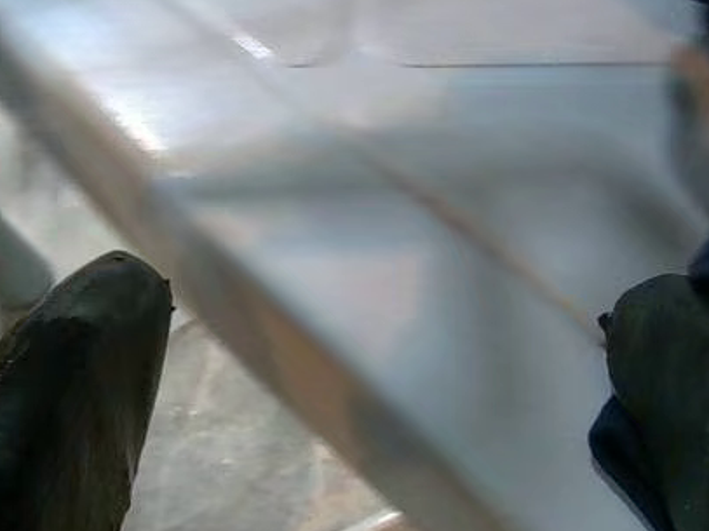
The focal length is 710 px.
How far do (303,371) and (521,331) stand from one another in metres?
0.037

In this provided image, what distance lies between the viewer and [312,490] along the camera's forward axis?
0.827 metres

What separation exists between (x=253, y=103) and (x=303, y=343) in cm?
5.8

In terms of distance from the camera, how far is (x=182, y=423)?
0.862 meters

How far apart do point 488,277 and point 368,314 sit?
0.022m

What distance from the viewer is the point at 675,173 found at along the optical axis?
13.7 cm

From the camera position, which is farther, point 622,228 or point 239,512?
point 239,512

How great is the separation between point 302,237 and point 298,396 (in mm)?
29

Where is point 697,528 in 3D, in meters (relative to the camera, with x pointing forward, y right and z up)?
(0.080, 0.039, -0.030)

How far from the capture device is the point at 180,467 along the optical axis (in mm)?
833

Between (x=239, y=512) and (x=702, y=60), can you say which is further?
(x=239, y=512)

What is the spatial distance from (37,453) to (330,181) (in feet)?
0.276

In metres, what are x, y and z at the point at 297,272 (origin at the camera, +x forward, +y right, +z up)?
(0.120, -0.010, -0.001)

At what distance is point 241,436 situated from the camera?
858 mm

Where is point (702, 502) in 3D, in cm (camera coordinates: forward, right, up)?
(7.9, 3.9, -2.7)

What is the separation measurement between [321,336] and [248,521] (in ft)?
2.476

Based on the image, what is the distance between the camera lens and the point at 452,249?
125 mm

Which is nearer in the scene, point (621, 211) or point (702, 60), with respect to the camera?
point (621, 211)

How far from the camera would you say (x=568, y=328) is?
0.114m

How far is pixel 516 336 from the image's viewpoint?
113 millimetres

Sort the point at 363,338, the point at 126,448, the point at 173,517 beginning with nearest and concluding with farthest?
1. the point at 126,448
2. the point at 363,338
3. the point at 173,517

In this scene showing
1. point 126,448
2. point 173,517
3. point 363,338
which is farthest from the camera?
point 173,517

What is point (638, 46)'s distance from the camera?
0.161m
